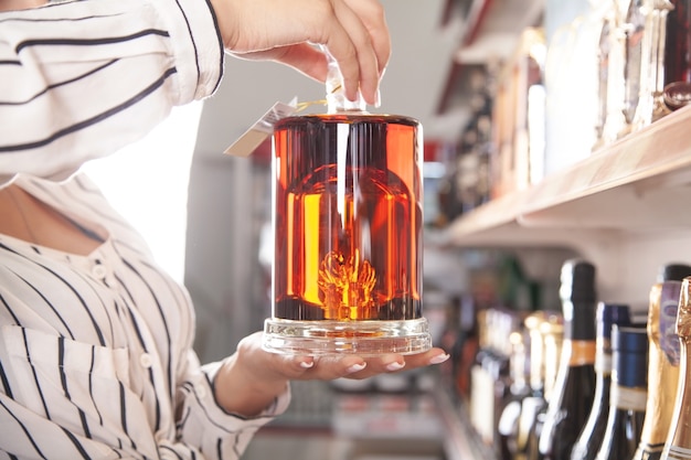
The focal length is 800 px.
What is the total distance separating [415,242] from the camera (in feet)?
2.44

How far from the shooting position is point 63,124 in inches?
19.5

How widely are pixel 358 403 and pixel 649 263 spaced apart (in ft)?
6.14

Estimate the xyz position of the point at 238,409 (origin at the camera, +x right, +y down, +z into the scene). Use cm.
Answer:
(-13, 21, 95)

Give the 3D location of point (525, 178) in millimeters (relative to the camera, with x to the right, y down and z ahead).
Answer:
(281, -81, 1245)

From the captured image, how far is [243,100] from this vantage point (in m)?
1.73

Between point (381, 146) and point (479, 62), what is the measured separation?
1517mm

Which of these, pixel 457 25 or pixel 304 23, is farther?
pixel 457 25

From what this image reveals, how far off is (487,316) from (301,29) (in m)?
1.41

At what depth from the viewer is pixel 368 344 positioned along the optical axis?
680mm

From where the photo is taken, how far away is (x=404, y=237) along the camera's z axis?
28.8 inches

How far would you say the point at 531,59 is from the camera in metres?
1.30

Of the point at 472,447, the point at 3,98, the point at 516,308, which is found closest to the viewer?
the point at 3,98

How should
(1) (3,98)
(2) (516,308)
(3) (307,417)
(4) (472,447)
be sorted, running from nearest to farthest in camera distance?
(1) (3,98), (4) (472,447), (2) (516,308), (3) (307,417)

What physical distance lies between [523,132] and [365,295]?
27.4 inches

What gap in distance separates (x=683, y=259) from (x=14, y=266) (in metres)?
0.88

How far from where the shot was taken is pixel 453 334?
2730 millimetres

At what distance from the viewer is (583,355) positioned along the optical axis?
926 millimetres

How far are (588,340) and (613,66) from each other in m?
0.32

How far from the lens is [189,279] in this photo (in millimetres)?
4145

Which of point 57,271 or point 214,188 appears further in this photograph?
point 214,188

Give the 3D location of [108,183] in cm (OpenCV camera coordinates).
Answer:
(-44, -9, 148)

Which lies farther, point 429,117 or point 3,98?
point 429,117
